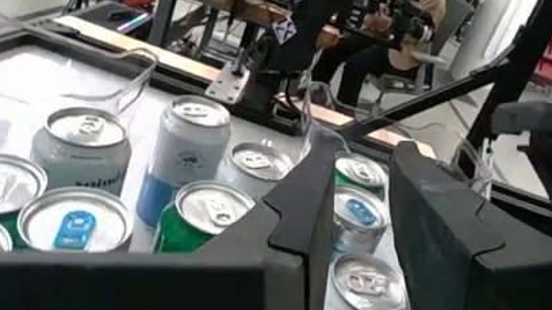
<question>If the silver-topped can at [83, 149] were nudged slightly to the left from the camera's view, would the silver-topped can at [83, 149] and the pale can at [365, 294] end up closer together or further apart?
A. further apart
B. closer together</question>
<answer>A</answer>
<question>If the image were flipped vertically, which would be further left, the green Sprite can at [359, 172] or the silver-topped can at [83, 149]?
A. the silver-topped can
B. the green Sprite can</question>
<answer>A</answer>
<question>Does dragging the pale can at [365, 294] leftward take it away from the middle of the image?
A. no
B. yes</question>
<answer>A</answer>
